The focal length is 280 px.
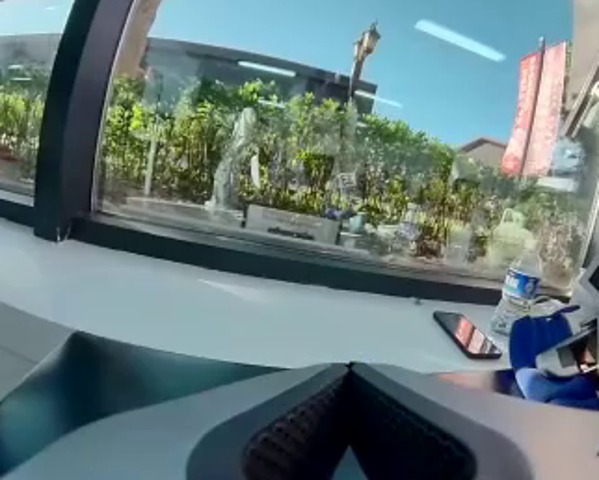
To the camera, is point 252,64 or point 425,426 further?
point 252,64

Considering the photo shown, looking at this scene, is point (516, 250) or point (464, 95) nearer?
point (464, 95)

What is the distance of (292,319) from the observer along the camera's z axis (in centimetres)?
49.1

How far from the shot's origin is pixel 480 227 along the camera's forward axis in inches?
28.81

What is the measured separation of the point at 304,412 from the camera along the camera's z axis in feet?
0.262

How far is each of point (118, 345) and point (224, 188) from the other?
516 mm

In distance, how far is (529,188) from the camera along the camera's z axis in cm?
70.7

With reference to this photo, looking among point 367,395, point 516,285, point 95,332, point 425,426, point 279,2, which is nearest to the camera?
point 425,426

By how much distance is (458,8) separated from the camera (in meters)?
0.560

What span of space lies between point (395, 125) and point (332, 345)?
0.542 metres

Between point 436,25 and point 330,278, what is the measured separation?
0.725 m

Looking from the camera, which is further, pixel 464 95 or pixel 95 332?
pixel 464 95

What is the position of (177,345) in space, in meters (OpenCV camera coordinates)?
(-0.167, 0.142, 0.367)

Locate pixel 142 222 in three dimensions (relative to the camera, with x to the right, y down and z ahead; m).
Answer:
(-0.382, -0.040, 0.657)

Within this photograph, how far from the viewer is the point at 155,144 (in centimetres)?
64.3

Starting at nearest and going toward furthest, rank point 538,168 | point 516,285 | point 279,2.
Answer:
point 516,285, point 279,2, point 538,168

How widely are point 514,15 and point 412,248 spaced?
814 mm

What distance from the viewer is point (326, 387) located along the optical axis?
0.294 ft

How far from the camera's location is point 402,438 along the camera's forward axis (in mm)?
72

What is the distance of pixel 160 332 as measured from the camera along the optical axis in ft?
1.258

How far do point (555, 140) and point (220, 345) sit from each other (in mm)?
1101

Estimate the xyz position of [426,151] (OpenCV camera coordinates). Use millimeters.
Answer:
(331, -235, 669)

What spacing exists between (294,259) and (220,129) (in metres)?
0.353
